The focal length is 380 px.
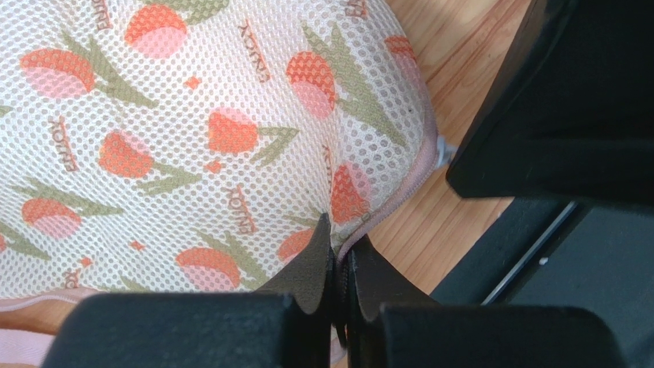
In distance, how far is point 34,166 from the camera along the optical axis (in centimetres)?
17.9

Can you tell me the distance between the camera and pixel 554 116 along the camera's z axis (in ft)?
0.27

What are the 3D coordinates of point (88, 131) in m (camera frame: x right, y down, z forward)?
(-0.108, -0.024, 0.173)

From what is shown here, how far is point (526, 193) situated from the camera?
0.11 meters

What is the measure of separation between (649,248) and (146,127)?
23.1 centimetres

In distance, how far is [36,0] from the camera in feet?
0.58

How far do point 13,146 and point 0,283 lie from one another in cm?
7.4

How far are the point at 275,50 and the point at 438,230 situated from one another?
0.361ft

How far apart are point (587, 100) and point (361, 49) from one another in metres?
0.07

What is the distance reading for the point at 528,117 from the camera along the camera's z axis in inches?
3.37

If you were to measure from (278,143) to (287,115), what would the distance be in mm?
12

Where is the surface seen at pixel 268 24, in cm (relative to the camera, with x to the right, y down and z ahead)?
(-2.2, -6.1, 14.2)

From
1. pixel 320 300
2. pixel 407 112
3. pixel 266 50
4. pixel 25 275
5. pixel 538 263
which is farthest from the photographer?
pixel 25 275

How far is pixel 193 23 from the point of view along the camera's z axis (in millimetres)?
162

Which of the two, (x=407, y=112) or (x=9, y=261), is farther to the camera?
(x=9, y=261)

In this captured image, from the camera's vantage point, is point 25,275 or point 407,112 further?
point 25,275

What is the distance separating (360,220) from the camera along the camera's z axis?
113 millimetres

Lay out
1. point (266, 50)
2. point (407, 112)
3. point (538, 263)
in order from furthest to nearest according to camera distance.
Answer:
1. point (538, 263)
2. point (266, 50)
3. point (407, 112)

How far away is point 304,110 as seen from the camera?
0.472ft

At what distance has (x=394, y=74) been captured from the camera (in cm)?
11.6

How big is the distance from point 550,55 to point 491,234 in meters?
0.12

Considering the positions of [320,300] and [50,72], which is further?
[50,72]

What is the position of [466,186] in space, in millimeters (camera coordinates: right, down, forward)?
(45, 1, 119)
